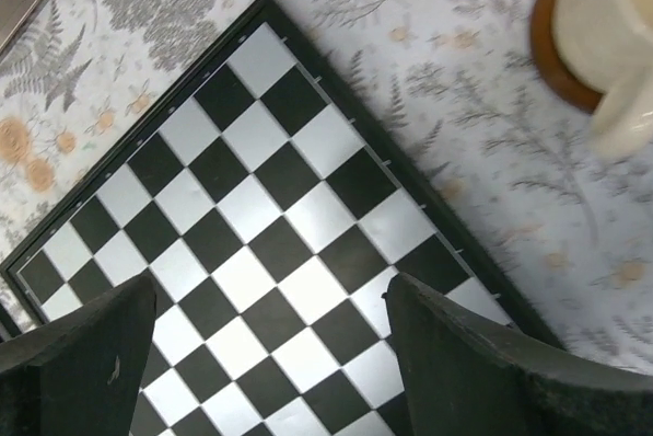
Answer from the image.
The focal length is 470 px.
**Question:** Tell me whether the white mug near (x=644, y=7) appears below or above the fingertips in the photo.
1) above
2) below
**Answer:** 1

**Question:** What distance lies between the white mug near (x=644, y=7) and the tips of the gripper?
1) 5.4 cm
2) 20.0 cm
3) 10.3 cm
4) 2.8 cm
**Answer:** 2

